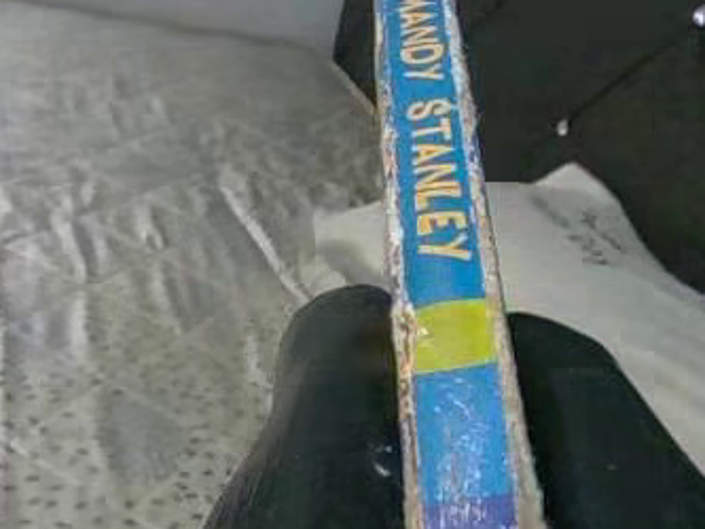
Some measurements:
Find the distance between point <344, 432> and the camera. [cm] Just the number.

6.9

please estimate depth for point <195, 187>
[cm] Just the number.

101.9

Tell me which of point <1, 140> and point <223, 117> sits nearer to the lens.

point <1, 140>

